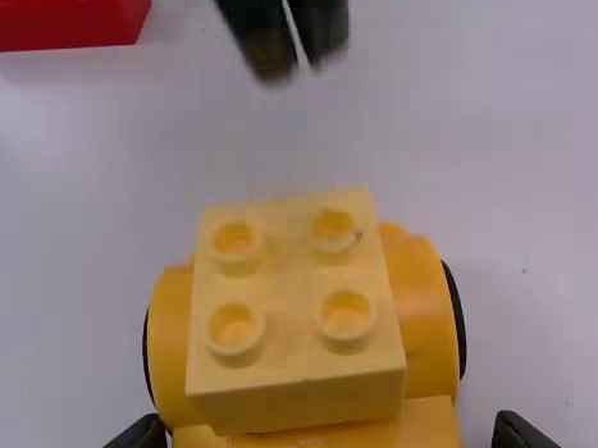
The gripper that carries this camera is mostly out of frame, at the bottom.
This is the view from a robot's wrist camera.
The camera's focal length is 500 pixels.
Give me the fingertip distance to the block at (295, 339). Report lengths in mm. Answer in JSON. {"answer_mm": 30}
